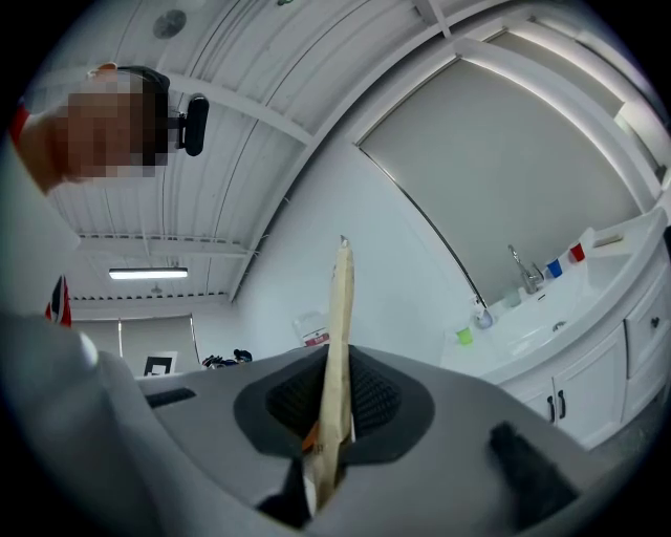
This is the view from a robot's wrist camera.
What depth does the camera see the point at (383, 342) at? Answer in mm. About 1020 mm
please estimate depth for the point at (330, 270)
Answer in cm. About 136.9 cm
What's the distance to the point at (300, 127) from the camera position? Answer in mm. About 1182 mm
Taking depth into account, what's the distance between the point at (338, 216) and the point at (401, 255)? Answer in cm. About 64.6 cm
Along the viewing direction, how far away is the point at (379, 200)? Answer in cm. About 106.7 cm
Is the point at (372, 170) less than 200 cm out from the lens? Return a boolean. True
